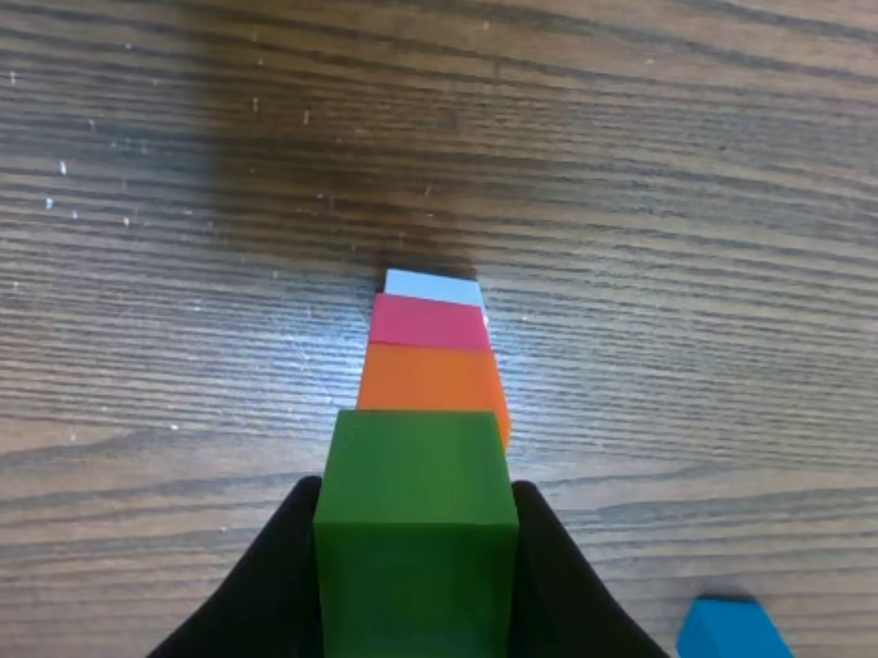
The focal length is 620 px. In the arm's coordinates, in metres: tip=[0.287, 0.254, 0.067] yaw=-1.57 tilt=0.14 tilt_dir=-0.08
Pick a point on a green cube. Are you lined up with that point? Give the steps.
Green cube: pixel (418, 527)
Spot straight below the gripper: (414, 515)
Offset right in the image ≈ 0.000 m
Offset up in the image ≈ 0.012 m
Image right, in the arm's axes = (cos(yaw), sin(yaw)) = (cos(-1.57), sin(-1.57)) = (0.001, -1.000)
Image up, in the arm's axes = (-sin(yaw), cos(yaw)) = (1.000, 0.001)
Move = offset right · image right + offset up · image up = 0.000 · (0.001, -1.000) + 0.012 · (1.000, 0.001) = (0.012, 0.000) m
New position = tip + move = (0.287, 0.254) + (0.012, 0.000) = (0.299, 0.254) m
Distance to move = √(0.012² + 0.000²) = 0.012 m
Lined up (within 0.02 m)? 0.012 < 0.02, so yes
